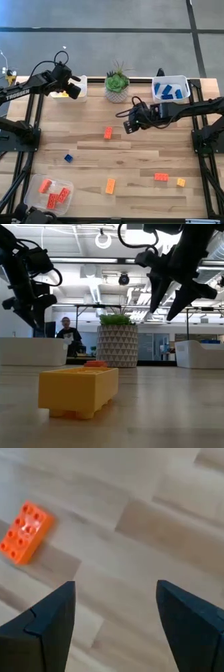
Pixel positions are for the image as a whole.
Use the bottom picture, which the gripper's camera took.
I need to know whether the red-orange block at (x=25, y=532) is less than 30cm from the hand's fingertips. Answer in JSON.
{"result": true}

